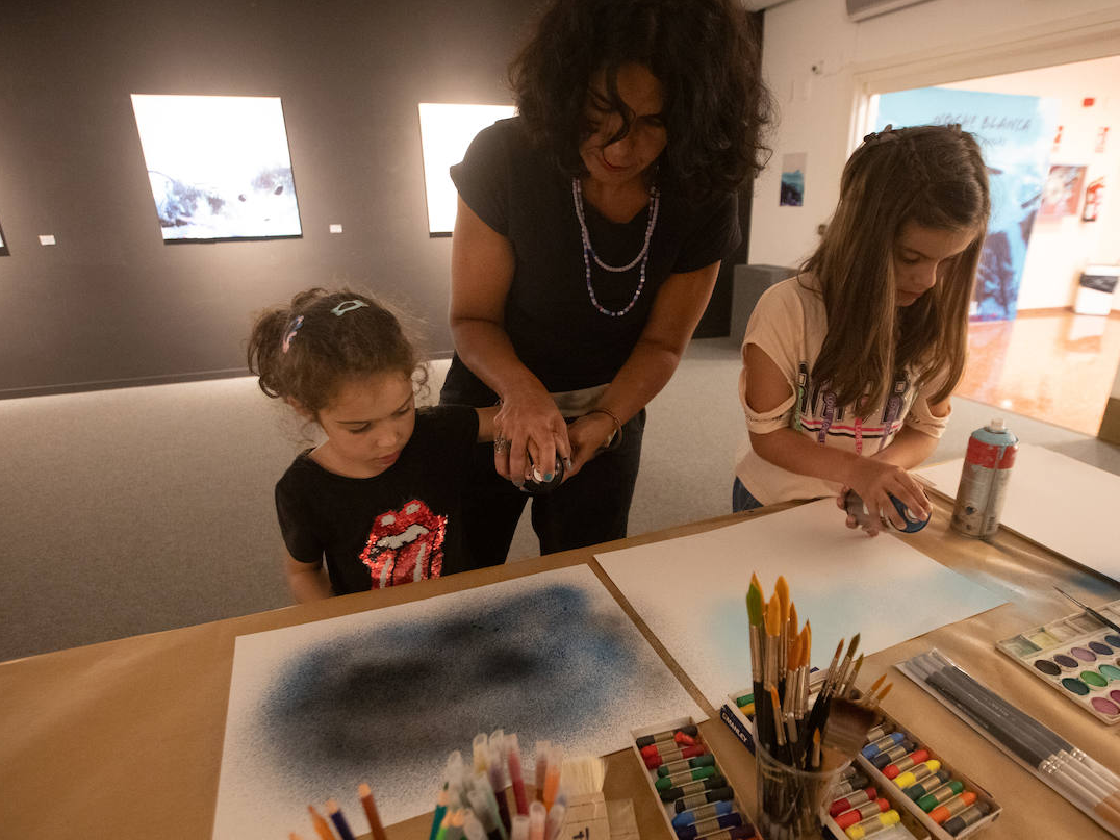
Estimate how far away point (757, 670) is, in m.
0.446
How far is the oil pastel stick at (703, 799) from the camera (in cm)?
51.8
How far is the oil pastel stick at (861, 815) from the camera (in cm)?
51.1
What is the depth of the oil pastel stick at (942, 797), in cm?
52.4
